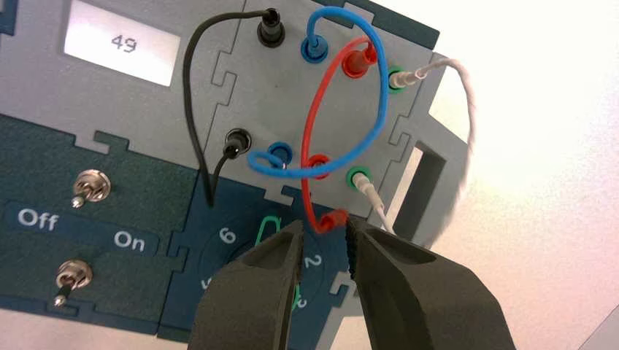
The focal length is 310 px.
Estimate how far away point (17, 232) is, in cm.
16.2
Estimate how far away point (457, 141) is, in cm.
18.0
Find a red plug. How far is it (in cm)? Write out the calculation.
Position in the image: (358, 61)
Endpoints: (354, 50), (365, 73)
Size in the image = sqrt((365 - 354)^2 + (73 - 50)^2) = 25 px
Real size: about 1.3 cm
Distance = focal length * real size / size in the image = 310 * 1.3 / 25 = 16.1 cm
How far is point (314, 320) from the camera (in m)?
0.198
